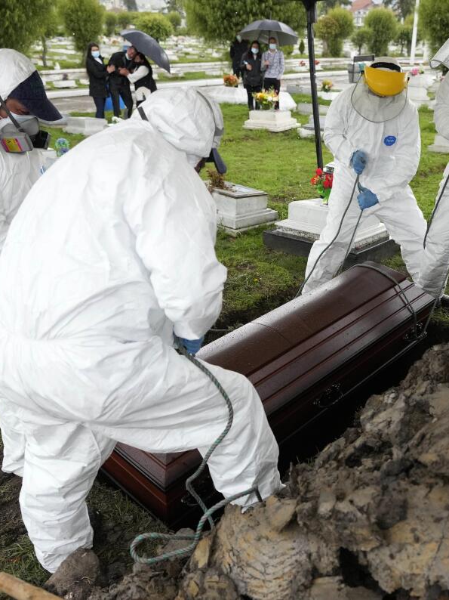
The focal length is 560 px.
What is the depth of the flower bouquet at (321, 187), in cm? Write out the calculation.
Edge pixels: (327, 169), (322, 202)
Real size ≈ 34.0 cm
Apparent size = √((327 − 322)² + (202 − 169)²) = 33 px
Depth = focal length × real size / apparent size = 560 × 34.0 / 33 = 577.0 cm
